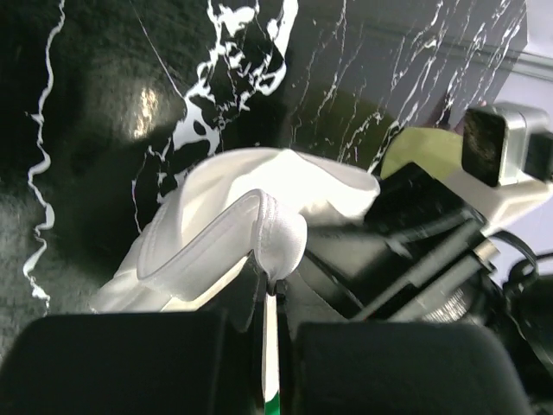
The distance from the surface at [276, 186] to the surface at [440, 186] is 99mm.
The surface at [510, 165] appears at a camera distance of 181mm.
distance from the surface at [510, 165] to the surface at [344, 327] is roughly 189mm
